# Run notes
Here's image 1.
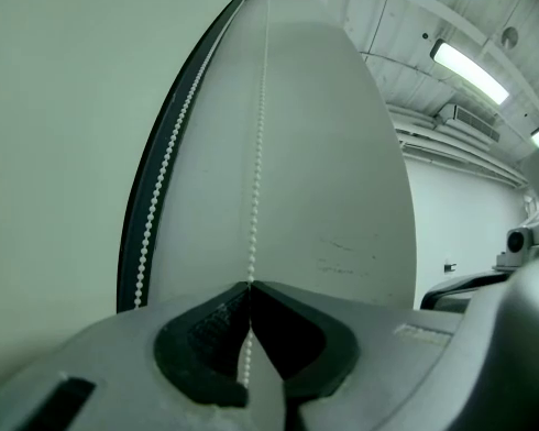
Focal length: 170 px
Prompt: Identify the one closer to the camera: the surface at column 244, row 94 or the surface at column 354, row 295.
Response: The surface at column 354, row 295.

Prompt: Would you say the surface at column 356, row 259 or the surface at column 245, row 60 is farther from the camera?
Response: The surface at column 245, row 60.

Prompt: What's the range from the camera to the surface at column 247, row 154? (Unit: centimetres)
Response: 14.5 cm.

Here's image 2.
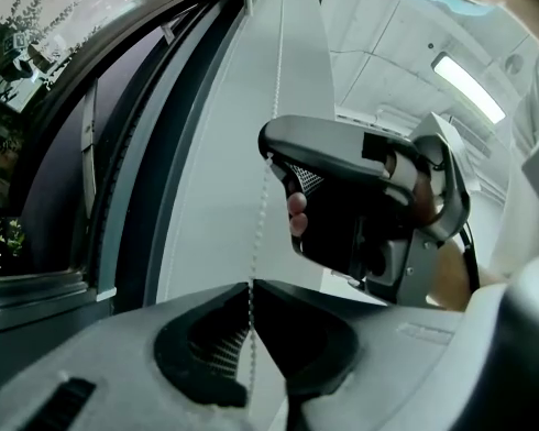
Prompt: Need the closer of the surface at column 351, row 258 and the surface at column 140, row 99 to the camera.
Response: The surface at column 351, row 258.

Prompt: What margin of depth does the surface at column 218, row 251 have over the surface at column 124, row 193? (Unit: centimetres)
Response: 6.3 cm.

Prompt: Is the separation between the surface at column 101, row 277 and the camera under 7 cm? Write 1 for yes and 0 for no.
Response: 0

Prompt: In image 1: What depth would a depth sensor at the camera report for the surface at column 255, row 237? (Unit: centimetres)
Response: 12.9 cm.

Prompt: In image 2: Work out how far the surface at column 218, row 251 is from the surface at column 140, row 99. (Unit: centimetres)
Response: 23.4 cm.

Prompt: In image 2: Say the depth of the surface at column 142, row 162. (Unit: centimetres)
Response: 18.3 cm.

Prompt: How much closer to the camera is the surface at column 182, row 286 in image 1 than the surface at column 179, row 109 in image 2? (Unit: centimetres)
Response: 6.7 cm.

